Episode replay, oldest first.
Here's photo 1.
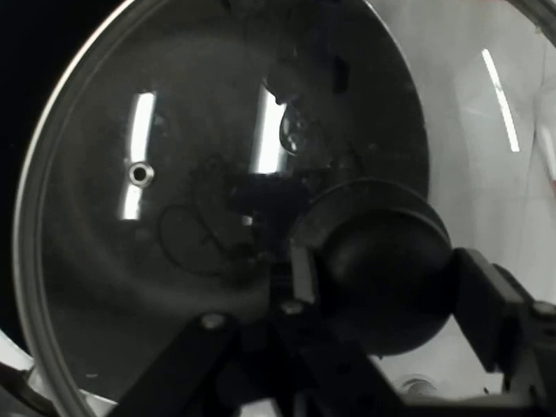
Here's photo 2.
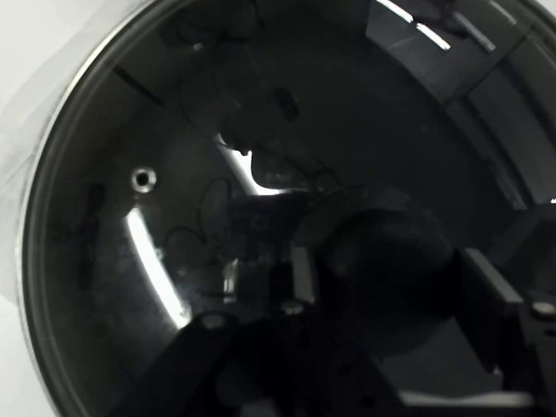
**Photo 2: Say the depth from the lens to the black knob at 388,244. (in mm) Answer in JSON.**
{"answer_mm": 156}

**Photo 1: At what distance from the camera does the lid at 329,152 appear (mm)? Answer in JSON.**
{"answer_mm": 211}

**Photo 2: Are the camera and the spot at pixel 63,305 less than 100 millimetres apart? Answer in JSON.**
{"answer": false}

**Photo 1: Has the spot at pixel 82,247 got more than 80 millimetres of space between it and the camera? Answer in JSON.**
{"answer": true}

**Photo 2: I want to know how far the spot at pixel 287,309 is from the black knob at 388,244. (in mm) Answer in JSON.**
{"answer_mm": 47}

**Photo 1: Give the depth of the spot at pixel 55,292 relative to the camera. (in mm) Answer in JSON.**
{"answer_mm": 201}

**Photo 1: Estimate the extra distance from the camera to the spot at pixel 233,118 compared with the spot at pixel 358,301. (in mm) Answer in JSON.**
{"answer_mm": 48}

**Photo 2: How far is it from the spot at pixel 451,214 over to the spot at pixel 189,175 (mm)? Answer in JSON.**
{"answer_mm": 109}

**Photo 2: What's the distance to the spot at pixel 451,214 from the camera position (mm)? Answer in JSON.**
{"answer_mm": 214}

